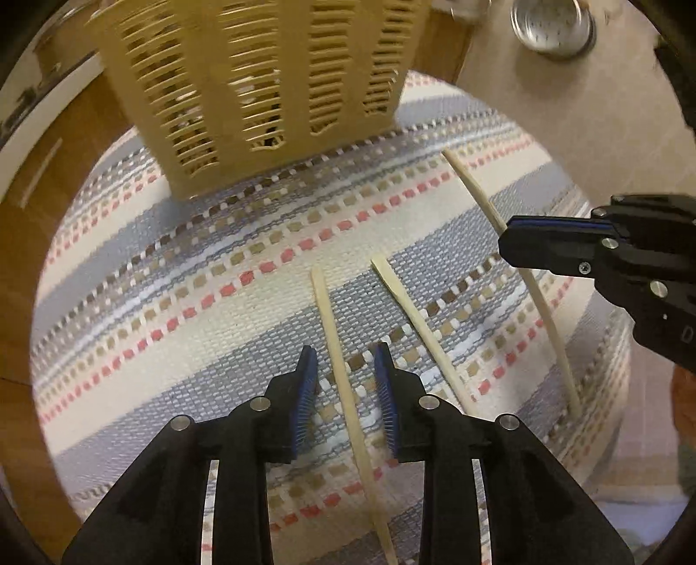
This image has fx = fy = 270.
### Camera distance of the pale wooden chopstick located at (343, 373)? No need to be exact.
13 cm

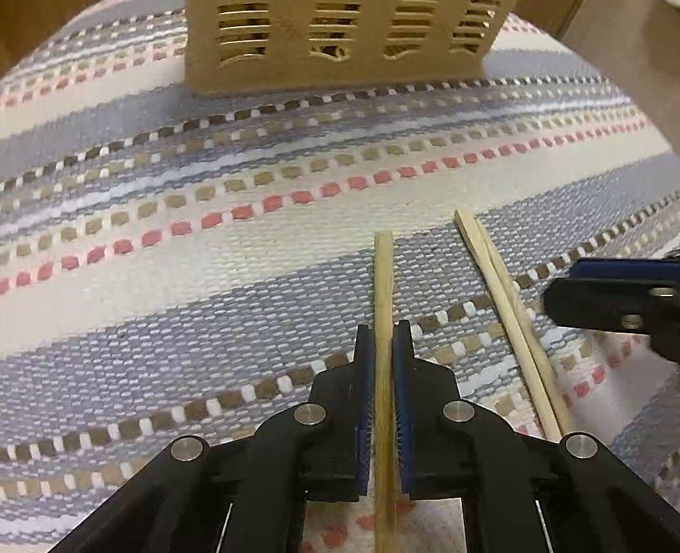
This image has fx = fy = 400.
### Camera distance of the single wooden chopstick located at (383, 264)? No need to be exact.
16 cm

